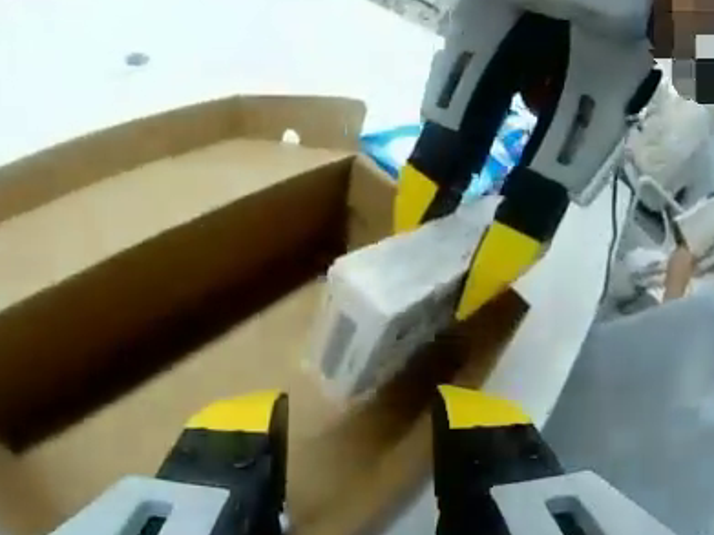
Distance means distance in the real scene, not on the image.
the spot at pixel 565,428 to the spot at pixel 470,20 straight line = 31 centimeters
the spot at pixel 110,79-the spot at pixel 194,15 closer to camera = the spot at pixel 110,79
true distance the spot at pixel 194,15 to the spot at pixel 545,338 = 70 centimeters
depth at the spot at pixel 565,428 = 27 centimeters
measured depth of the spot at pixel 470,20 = 13 centimeters
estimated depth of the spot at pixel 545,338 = 33 centimeters
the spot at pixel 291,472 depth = 20 centimeters
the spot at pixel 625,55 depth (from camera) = 9 centimeters
